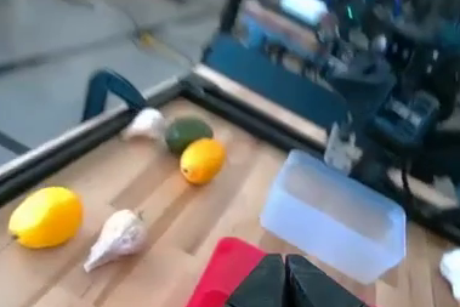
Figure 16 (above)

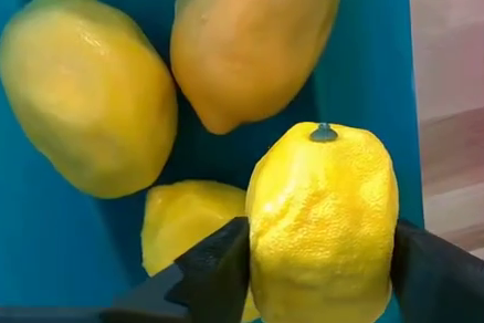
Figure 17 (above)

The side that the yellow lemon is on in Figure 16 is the left.
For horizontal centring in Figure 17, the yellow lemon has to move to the left.
